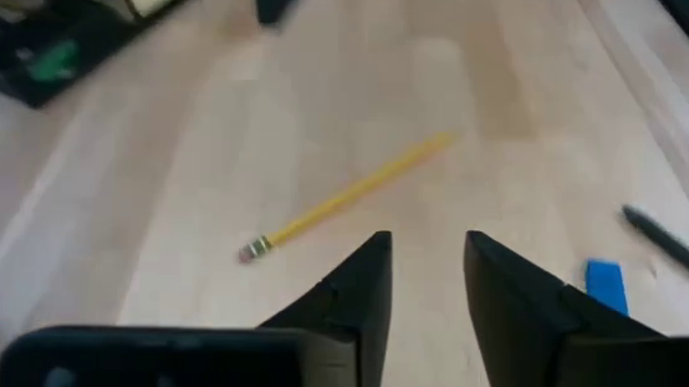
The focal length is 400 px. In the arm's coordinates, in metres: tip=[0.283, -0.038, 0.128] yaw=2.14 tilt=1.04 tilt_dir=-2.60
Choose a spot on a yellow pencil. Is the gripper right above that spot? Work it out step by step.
Yellow pencil: pixel (269, 240)
Going straight down, the gripper lands at: (390, 379)
Gap right in the picture ≈ -0.080 m
Gap up in the picture ≈ 0.082 m
Picture right, in the arm's axes = (cos(yaw), sin(yaw)) = (cos(2.14), sin(2.14)) = (-0.539, 0.842)
Picture up, in the arm's axes = (-sin(yaw), cos(yaw)) = (-0.842, -0.539)
Move = gap right × picture right + gap up × picture up = -0.080 × (-0.539, 0.842) + 0.082 × (-0.842, -0.539) = (-0.026, -0.112) m
New position = tip + move = (0.283, -0.038) + (-0.026, -0.112) = (0.257, -0.150) m
Length of the move = √((-0.026)² + (-0.112)²) = 0.115 m
Lined up (within 0.02 m)? 0.115 ≥ 0.02, so no
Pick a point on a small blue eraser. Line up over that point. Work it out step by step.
Small blue eraser: pixel (603, 270)
Going straight down, the gripper lands at: (390, 379)
Gap right in the picture ≈ 0.137 m
Gap up in the picture ≈ 0.063 m
Picture right, in the arm's axes = (cos(yaw), sin(yaw)) = (cos(2.14), sin(2.14)) = (-0.539, 0.842)
Picture up, in the arm's axes = (-sin(yaw), cos(yaw)) = (-0.842, -0.539)
Move = gap right × picture right + gap up × picture up = 0.137 × (-0.539, 0.842) + 0.063 × (-0.842, -0.539) = (-0.127, 0.081) m
New position = tip + move = (0.283, -0.038) + (-0.127, 0.081) = (0.156, 0.043) m
Length of the move = √((-0.127)² + 0.081²) = 0.151 m
Lined up before the move (within 0.02 m)? 0.151 ≥ 0.02, so no
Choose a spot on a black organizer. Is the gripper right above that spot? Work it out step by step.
Black organizer: pixel (45, 50)
Going straight down, the gripper lands at: (390, 379)
Gap right in the picture ≈ -0.281 m
Gap up in the picture ≈ 0.232 m
Picture right, in the arm's axes = (cos(yaw), sin(yaw)) = (cos(2.14), sin(2.14)) = (-0.539, 0.842)
Picture up, in the arm's axes = (-sin(yaw), cos(yaw)) = (-0.842, -0.539)
Move = gap right × picture right + gap up × picture up = -0.281 × (-0.539, 0.842) + 0.232 × (-0.842, -0.539) = (-0.044, -0.362) m
New position = tip + move = (0.283, -0.038) + (-0.044, -0.362) = (0.239, -0.400) m
Length of the move = √((-0.044)² + (-0.362)²) = 0.365 m
Lined up (within 0.02 m)? 0.365 ≥ 0.02, so no
